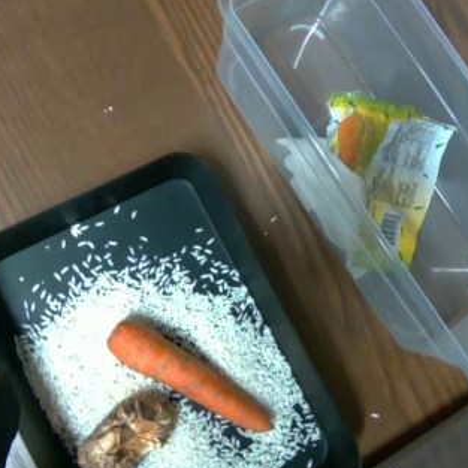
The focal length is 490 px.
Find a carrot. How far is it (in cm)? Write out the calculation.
Location: (141, 346)
Endpoints: (113, 333), (266, 414)
Size in pixels = √((266 - 113)² + (414 - 333)²) = 173 px
True size ≈ 12.7 cm
Depth = focal length · true size / size in pixels = 490 · 12.7 / 173 = 36.0 cm
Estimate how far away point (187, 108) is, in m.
0.40
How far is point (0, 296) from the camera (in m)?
0.34
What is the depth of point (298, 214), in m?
0.40
